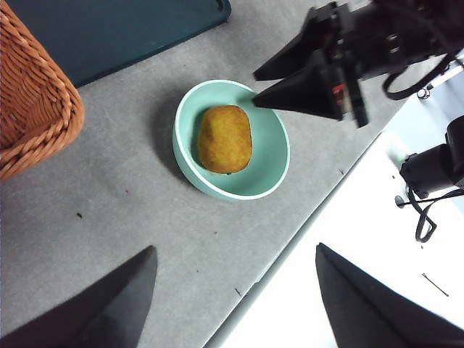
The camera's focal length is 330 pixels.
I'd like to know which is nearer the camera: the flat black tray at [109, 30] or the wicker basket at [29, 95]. Comparing the flat black tray at [109, 30] with the wicker basket at [29, 95], the nearer to the camera is the wicker basket.
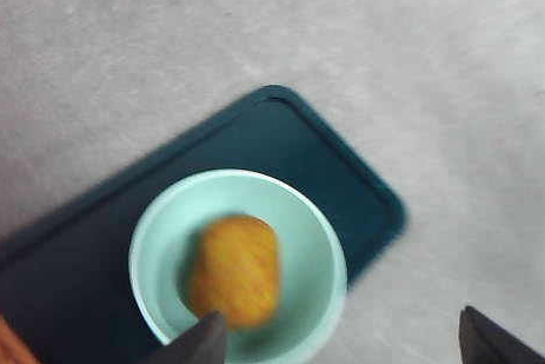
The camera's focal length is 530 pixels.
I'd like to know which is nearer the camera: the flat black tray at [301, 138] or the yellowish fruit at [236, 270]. Comparing the flat black tray at [301, 138] with the yellowish fruit at [236, 270], the nearer to the camera is the yellowish fruit.
